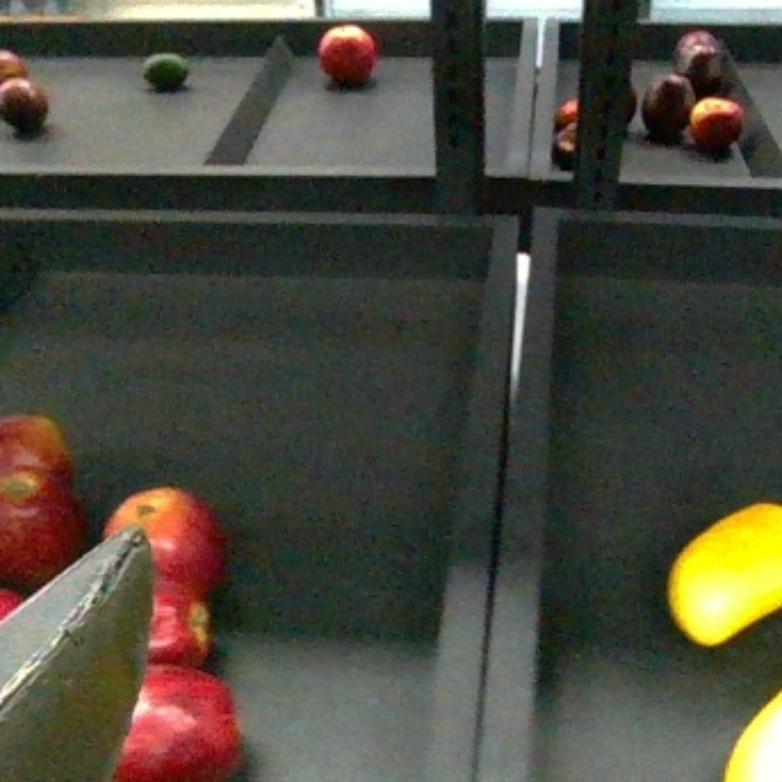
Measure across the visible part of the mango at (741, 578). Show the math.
Real size ≈ 6.2 cm
Edge pixels: (711, 527), (764, 615)
Size in the image = √((764 - 711)² + (615 - 527)²) = 103 px
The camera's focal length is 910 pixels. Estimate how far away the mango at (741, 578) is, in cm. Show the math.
Depth = focal length × real size / size in the image = 910 × 6.2 / 103 = 54.8 cm
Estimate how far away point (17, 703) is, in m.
0.073
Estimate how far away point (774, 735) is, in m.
0.458
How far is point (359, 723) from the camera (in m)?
0.519
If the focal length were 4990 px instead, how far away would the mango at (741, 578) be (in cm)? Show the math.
Depth = focal length × real size / size in the image = 4990 × 6.2 / 103 = 300.4 cm
